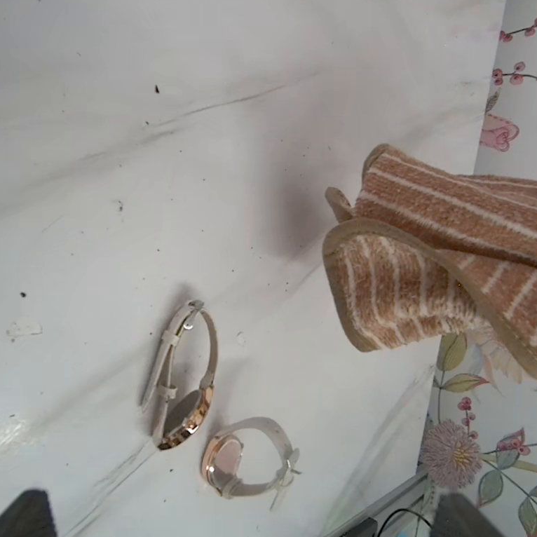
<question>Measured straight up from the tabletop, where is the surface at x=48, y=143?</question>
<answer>0mm</answer>
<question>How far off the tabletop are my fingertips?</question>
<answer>128mm</answer>
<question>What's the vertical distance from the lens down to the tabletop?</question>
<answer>177mm</answer>
